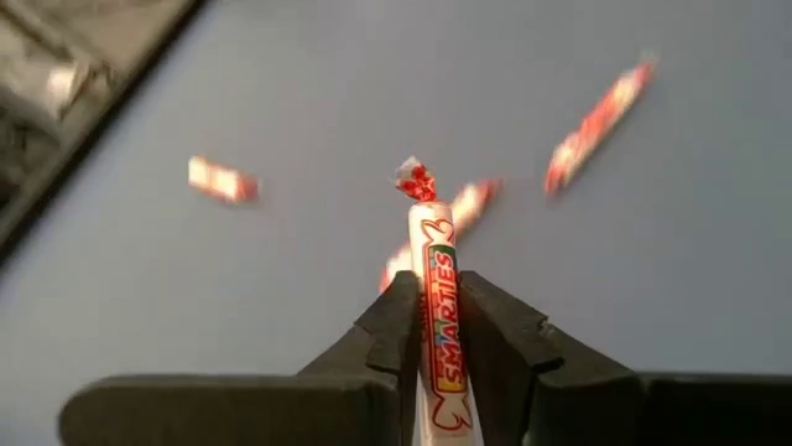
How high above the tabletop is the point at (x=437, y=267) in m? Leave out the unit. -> 0.096
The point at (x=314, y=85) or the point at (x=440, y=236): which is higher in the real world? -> point at (x=440, y=236)
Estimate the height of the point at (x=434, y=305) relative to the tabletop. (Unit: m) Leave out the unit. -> 0.095
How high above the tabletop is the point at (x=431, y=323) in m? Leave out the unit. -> 0.095
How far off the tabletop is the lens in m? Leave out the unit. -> 0.183
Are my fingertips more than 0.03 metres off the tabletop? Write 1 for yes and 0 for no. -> 1
